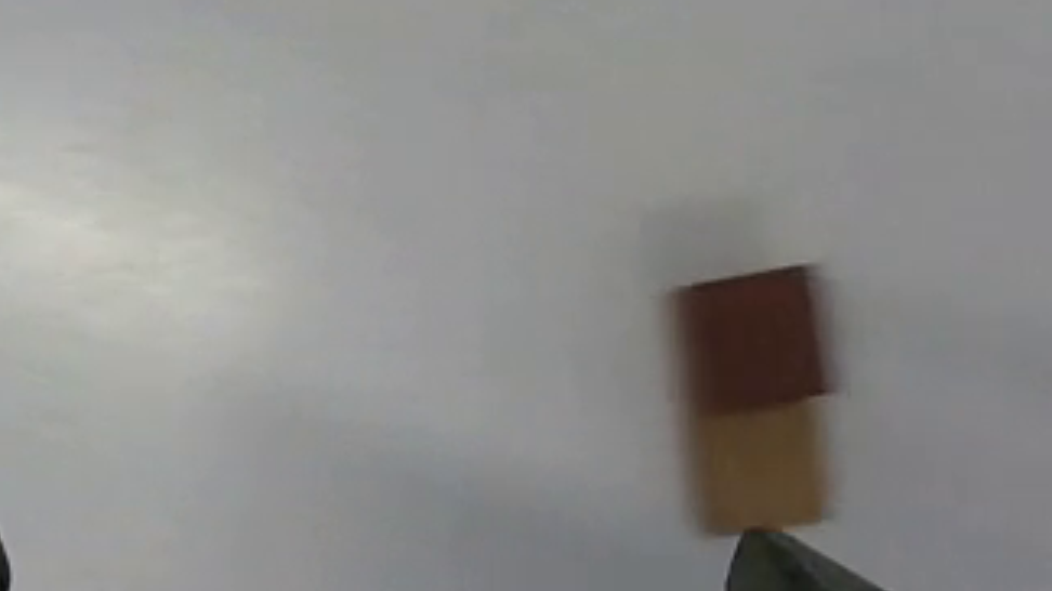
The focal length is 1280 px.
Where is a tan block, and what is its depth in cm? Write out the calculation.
Position in the image: (758, 465)
Opposite edges: (695, 474), (824, 461)
Span in the image = sqrt((824 - 695)^2 + (474 - 461)^2) = 130 px
Physical span ≈ 3.0 cm
Depth = focal length * physical span / span in the image = 1280 * 3.0 / 130 = 29.5 cm
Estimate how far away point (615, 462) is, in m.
0.314
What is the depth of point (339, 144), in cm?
30.7
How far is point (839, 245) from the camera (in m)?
0.311
